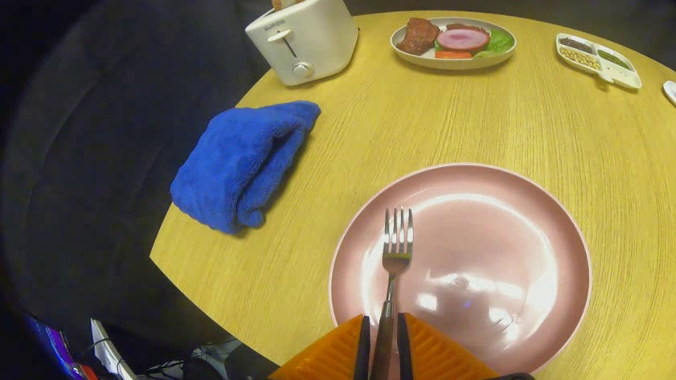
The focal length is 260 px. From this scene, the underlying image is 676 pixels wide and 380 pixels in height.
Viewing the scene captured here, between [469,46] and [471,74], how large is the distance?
63mm

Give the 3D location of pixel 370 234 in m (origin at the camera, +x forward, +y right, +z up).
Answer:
(0.216, 0.027, -0.043)

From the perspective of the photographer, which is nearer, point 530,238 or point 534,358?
point 534,358

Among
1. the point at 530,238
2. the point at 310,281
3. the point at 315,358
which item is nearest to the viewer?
the point at 315,358

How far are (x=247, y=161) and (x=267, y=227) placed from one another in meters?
0.086

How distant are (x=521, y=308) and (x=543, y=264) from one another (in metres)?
0.045

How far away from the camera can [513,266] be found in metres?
0.160

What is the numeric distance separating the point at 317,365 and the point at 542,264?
183mm

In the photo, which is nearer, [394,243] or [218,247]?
[394,243]

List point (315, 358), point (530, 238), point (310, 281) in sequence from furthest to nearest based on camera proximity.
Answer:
point (310, 281) > point (530, 238) > point (315, 358)

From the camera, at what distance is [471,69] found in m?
0.299

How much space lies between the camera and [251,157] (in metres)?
0.253

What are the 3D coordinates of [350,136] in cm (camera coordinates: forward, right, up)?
(30.3, 1.4, 7.3)

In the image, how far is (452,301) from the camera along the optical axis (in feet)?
0.553

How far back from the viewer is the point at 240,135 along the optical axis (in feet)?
0.882

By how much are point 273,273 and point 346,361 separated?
17.4 centimetres

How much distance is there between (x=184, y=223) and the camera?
349mm

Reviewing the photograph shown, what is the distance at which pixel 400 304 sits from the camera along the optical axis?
18.4 cm

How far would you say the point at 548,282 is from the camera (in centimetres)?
13.8

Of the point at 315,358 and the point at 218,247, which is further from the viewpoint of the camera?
the point at 218,247

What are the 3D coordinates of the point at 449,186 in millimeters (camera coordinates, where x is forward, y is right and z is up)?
(212, 97, 4)

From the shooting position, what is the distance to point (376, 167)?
266 millimetres

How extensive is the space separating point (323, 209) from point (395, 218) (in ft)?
0.264
